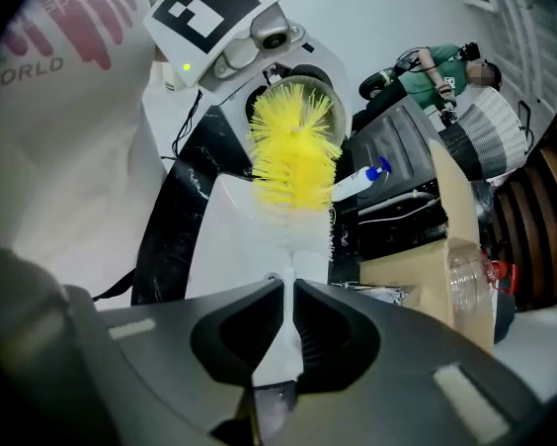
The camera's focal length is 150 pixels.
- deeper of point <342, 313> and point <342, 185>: point <342, 185>
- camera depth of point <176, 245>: 23.3 cm
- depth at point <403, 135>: 47.6 cm
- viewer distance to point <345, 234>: 39.3 cm
